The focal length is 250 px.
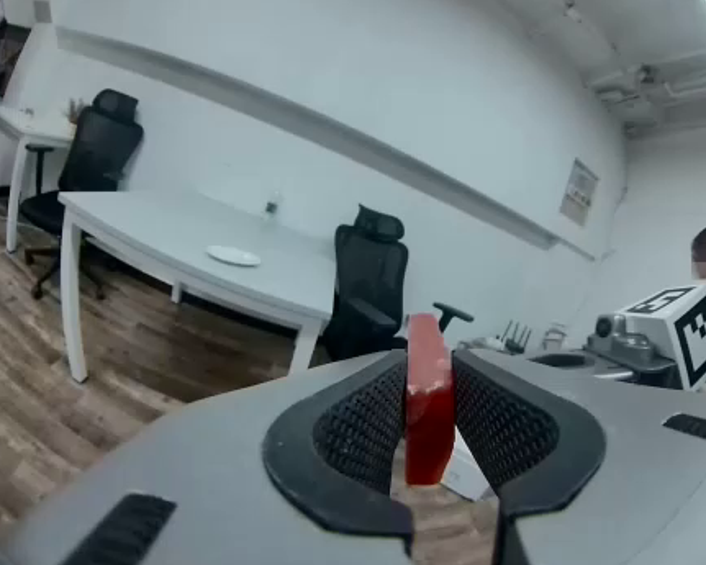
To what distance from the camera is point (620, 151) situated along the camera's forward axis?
1311 millimetres

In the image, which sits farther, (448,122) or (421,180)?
(421,180)

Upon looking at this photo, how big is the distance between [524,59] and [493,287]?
1.904 m

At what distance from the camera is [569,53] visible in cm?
96.7

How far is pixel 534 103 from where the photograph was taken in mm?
1203

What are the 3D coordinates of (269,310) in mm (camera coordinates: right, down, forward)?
(-229, 79, 705)

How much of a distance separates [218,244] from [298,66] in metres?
1.138

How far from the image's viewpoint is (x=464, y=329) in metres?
1.927

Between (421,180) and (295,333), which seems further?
(295,333)

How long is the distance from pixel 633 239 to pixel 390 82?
2560 millimetres

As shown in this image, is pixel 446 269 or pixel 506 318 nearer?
pixel 446 269

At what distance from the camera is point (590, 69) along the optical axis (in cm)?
97.0

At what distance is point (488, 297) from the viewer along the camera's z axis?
1.847 metres

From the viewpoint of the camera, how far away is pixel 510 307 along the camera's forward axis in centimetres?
189.5

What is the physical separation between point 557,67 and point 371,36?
1616 mm

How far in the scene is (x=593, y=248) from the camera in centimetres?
162.8

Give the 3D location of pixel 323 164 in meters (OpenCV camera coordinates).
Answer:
(-0.212, -0.727, 1.470)

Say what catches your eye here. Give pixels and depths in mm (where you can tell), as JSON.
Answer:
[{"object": "small white plate", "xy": [233, 257], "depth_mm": 801}, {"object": "meat", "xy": [429, 405], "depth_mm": 99}, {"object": "long white table", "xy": [158, 244]}]
